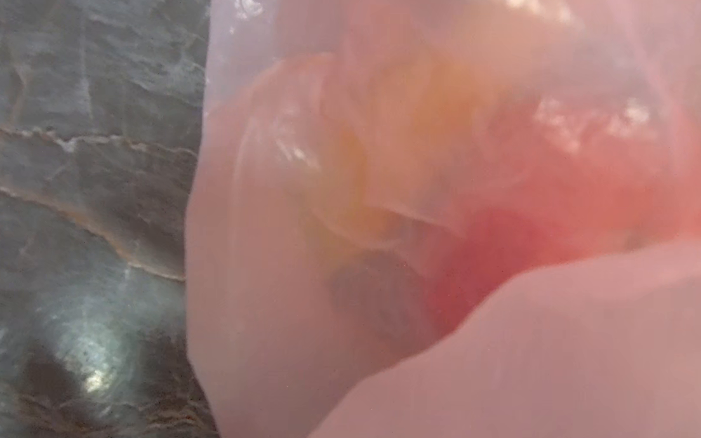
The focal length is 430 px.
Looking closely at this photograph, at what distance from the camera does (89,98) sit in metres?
0.11

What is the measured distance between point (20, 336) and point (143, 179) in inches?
1.80

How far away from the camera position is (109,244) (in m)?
0.11

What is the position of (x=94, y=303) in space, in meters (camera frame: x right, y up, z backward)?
(-0.064, -0.020, -0.113)

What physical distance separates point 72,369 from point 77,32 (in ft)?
0.26

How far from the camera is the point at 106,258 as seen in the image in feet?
0.37

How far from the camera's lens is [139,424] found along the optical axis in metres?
0.12

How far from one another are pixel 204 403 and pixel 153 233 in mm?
45

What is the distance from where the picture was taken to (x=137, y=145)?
116 millimetres

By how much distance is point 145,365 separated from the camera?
4.54 inches

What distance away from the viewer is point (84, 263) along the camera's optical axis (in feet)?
0.37

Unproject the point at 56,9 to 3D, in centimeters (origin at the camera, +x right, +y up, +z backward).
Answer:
(-7.1, 4.7, -11.3)

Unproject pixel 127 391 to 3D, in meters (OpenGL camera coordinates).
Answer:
(-0.057, -0.042, -0.114)

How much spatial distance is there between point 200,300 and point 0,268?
45 mm

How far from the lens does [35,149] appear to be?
4.40 inches

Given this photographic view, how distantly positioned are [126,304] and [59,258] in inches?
0.73

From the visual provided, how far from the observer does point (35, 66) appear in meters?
0.11
